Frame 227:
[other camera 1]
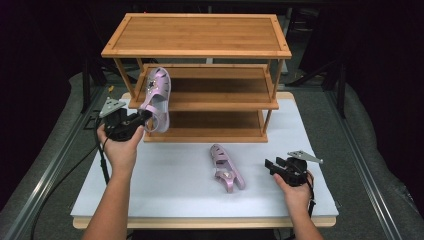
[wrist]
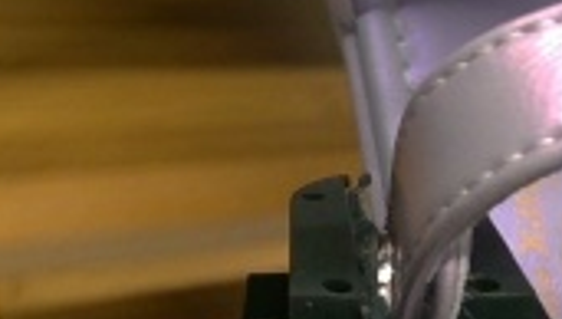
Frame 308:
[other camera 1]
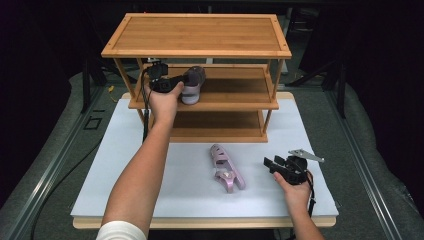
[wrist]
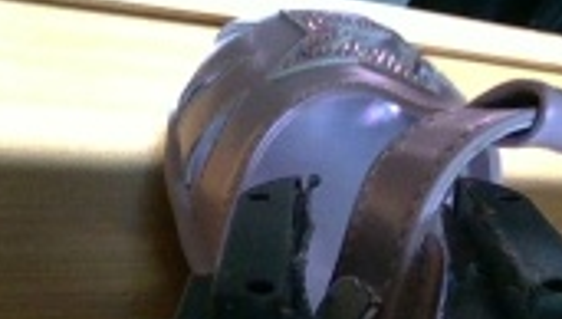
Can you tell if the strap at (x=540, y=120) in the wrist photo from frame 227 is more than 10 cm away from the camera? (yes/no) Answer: no
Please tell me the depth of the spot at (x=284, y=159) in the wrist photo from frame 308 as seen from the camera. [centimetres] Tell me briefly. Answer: Close to 13.2 cm.
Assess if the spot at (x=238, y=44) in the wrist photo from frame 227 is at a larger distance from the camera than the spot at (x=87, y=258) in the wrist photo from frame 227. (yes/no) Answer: yes
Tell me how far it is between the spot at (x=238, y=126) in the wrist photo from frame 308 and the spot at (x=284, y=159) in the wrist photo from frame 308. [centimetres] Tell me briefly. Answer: About 1.4 cm apart.
